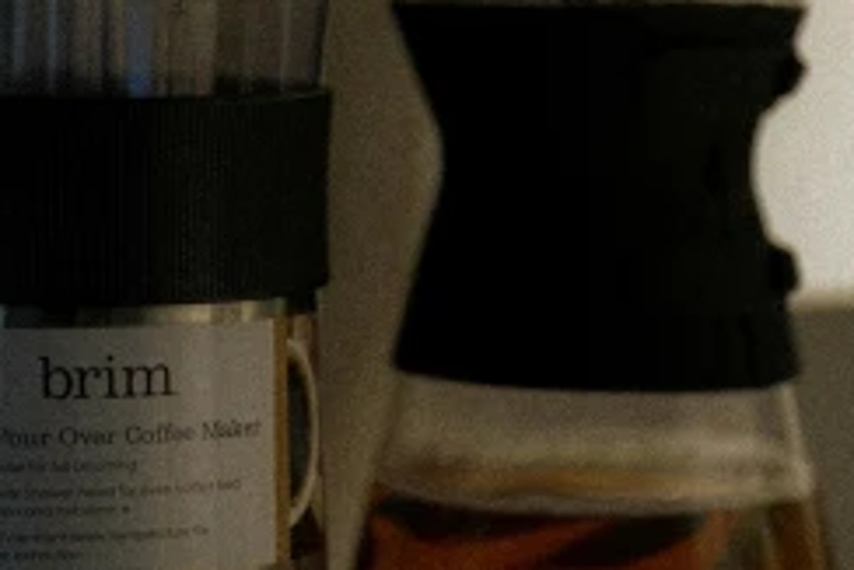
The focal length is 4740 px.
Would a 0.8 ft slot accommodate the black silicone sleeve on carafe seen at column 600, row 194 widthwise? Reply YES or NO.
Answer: YES
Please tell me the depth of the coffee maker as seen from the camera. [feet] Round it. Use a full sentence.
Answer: By my estimate, the coffee maker is 4 ft from the camera.
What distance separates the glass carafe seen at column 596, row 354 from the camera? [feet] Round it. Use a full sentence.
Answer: Seen from the camera, the glass carafe seen at column 596, row 354 lies at a depth of 4 ft.
